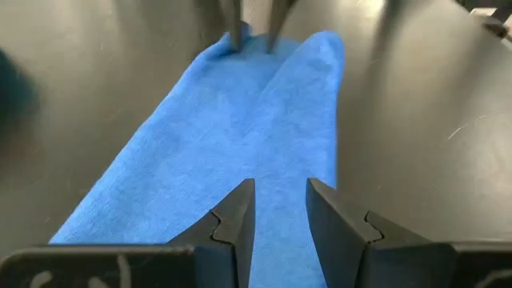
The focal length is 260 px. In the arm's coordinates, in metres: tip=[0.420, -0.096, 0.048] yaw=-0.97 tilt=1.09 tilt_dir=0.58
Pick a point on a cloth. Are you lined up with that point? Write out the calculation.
Cloth: pixel (240, 120)
Going straight down, the gripper lands at: (273, 235)
Error right in the image ~ -0.021 m
Error up in the image ~ 0.087 m
Image right, in the arm's axes = (cos(yaw), sin(yaw)) = (cos(-0.97), sin(-0.97)) = (0.565, -0.825)
Image up, in the arm's axes = (-sin(yaw), cos(yaw)) = (0.825, 0.565)
Move = error right * image right + error up * image up = -0.021 * (0.565, -0.825) + 0.087 * (0.825, 0.565) = (0.060, 0.066) m
New position = tip + move = (0.420, -0.096) + (0.060, 0.066) = (0.480, -0.030) m
Distance to move = sqrt(0.060**2 + 0.066**2) = 0.089 m
Lined up (within 0.02 m)? 0.089 >= 0.02, so no
